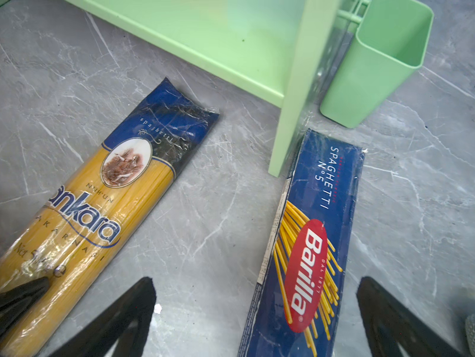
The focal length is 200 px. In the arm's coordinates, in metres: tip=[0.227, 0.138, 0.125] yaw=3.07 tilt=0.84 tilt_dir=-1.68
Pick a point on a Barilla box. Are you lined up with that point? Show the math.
Barilla box: at (314, 247)
Going straight down, the gripper lands at: (253, 270)
Error right in the image ≈ 0.053 m
Error up in the image ≈ 0.019 m
Image right, in the arm's axes = (cos(yaw), sin(yaw)) = (cos(3.07), sin(3.07)) = (-0.997, 0.072)
Image up, in the arm's axes = (-sin(yaw), cos(yaw)) = (-0.072, -0.997)
Move = error right × image right + error up × image up = 0.053 × (-0.997, 0.072) + 0.019 × (-0.072, -0.997) = (-0.054, -0.015) m
New position = tip + move = (0.227, 0.138) + (-0.054, -0.015) = (0.173, 0.123) m
Length of the move = √((-0.054)² + (-0.015)²) = 0.056 m
Lined up (within 0.02 m)? 0.056 ≥ 0.02, so no
